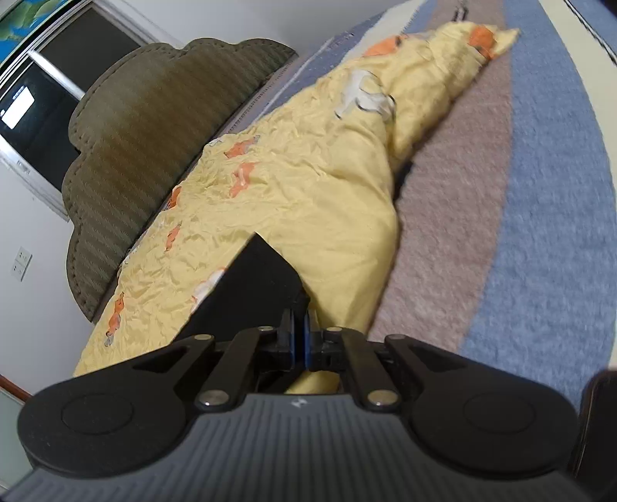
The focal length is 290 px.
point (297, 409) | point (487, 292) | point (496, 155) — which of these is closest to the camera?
point (297, 409)

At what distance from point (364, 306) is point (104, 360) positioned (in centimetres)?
53.4

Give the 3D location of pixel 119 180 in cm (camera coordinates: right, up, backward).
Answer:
(-86.6, 33.3, -111.9)

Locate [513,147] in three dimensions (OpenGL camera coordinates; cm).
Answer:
(15.4, 7.6, -15.9)

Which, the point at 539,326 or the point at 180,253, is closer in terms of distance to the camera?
the point at 539,326

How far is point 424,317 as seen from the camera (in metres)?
0.147

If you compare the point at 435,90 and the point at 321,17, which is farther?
the point at 321,17

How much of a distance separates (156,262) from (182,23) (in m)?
1.510

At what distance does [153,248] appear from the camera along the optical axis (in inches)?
22.32

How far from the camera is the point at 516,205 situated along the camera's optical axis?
139 millimetres

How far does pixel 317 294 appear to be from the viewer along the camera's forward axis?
0.171m

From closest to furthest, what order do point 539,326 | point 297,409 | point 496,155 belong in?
point 297,409, point 539,326, point 496,155

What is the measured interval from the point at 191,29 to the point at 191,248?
1.548 m

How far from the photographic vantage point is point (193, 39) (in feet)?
3.893

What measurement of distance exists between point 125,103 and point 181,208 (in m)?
0.967

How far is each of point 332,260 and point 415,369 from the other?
118 mm

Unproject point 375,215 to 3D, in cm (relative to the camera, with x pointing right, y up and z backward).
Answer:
(4.7, 2.3, -18.1)

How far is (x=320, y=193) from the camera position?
236 mm

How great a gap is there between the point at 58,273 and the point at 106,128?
28.95 inches

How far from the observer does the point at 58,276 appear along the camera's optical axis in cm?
100.9

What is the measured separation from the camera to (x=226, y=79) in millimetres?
1315

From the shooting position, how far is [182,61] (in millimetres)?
1163

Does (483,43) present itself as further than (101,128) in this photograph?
No
